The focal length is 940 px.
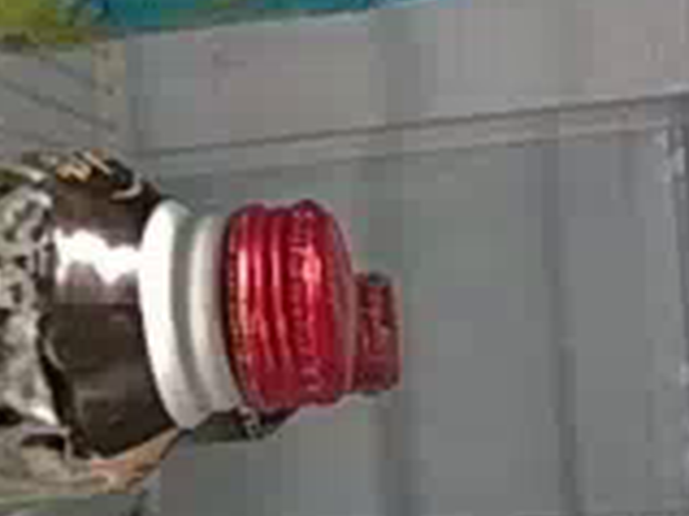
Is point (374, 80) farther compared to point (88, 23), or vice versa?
point (374, 80)

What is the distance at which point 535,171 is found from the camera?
44.7 cm

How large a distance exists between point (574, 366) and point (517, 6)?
16.7 cm

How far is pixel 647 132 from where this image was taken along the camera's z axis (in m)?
0.439

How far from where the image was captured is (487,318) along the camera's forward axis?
1.468 ft

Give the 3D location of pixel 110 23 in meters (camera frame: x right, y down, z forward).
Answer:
(-0.076, -0.076, 0.310)

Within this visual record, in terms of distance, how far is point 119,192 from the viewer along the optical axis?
0.166 meters

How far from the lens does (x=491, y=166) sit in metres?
0.449

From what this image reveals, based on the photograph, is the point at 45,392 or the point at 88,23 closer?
the point at 45,392

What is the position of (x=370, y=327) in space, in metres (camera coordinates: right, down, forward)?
(0.008, 0.021, 0.281)

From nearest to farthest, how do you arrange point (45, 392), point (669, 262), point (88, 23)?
point (45, 392) < point (88, 23) < point (669, 262)

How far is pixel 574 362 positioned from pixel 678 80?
13.5 centimetres

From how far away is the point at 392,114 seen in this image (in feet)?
1.451

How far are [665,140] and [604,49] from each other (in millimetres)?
51

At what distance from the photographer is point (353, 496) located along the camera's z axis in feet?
1.477

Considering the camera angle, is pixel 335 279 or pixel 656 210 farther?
pixel 656 210

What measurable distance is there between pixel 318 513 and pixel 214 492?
2.03 inches

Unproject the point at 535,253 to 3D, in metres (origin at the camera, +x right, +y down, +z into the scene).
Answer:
(0.090, -0.001, 0.446)

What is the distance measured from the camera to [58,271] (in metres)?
0.153

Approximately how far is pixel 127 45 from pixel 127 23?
154 mm

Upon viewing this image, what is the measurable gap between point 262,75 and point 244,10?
0.477 feet

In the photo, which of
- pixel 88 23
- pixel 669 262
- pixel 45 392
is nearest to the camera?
pixel 45 392

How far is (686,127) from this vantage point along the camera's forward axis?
1.428ft
